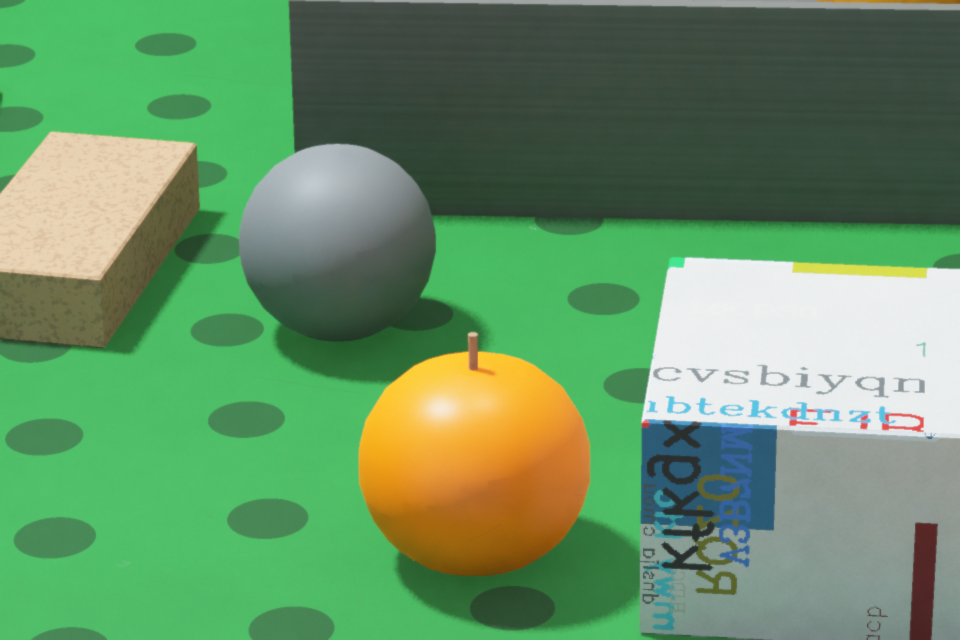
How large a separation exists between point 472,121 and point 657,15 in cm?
7.1

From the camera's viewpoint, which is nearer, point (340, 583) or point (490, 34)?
point (340, 583)

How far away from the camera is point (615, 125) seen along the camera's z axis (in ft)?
3.714

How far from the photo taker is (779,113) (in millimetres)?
1126

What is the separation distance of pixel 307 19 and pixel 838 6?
0.557ft

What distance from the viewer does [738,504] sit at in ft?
2.938

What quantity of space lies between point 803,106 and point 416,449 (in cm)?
26.3

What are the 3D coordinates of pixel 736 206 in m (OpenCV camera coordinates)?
(0.084, -0.037, 1.142)

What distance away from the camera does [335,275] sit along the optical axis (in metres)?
1.035

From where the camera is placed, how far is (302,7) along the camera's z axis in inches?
44.13

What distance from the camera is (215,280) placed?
1109mm

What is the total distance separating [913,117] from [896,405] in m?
0.248

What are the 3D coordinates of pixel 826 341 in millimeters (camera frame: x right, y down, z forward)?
(92, 6, 926)

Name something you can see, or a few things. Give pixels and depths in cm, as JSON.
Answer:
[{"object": "ball", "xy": [337, 242], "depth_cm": 103.3}]

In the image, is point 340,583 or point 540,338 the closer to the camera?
point 340,583

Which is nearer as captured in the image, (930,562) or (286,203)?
(930,562)

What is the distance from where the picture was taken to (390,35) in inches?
44.22

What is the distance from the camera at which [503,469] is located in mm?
911
